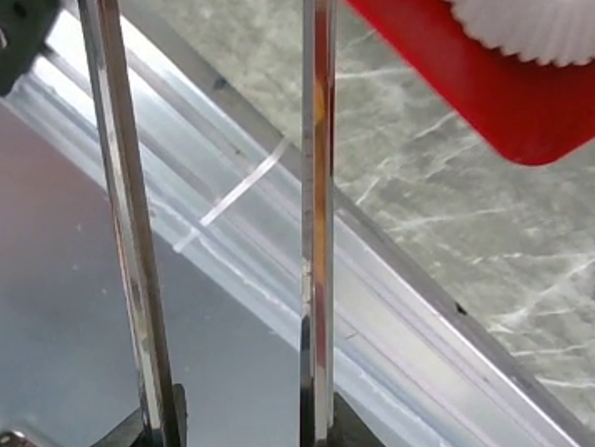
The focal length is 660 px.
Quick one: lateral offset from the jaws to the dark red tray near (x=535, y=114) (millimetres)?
right by 77 mm
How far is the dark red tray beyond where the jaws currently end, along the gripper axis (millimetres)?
77 mm
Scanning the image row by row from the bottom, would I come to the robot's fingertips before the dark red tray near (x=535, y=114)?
yes
